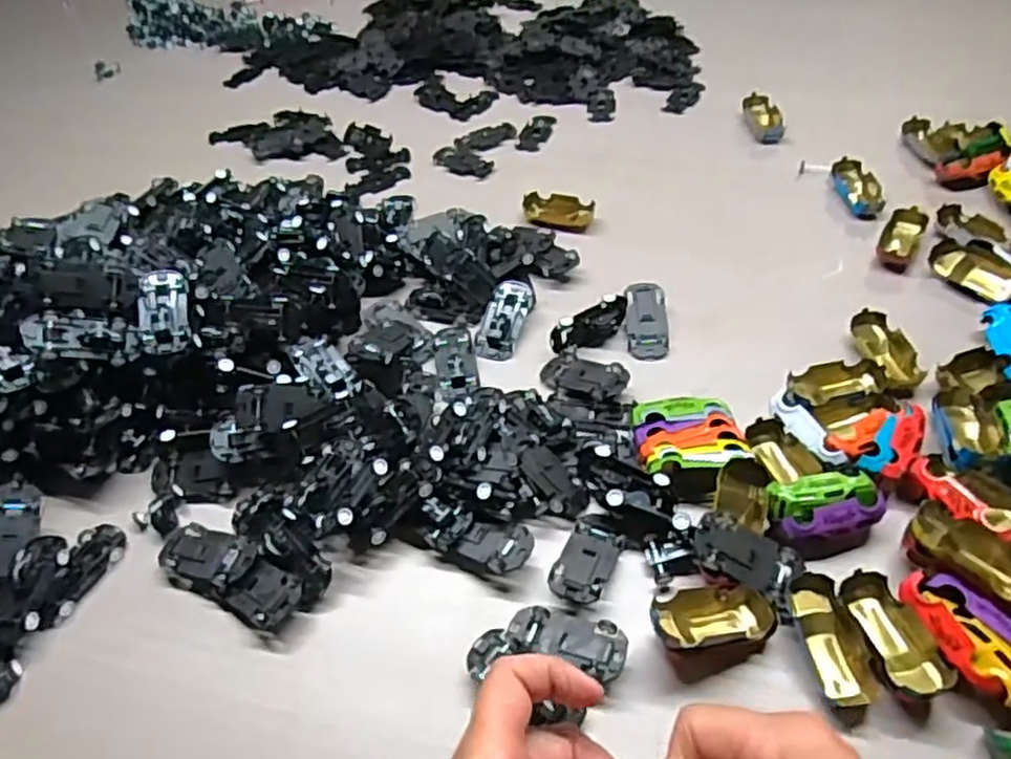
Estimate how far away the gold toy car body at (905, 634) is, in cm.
37.3
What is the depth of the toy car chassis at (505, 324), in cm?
55.6
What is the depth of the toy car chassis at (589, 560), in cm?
41.6
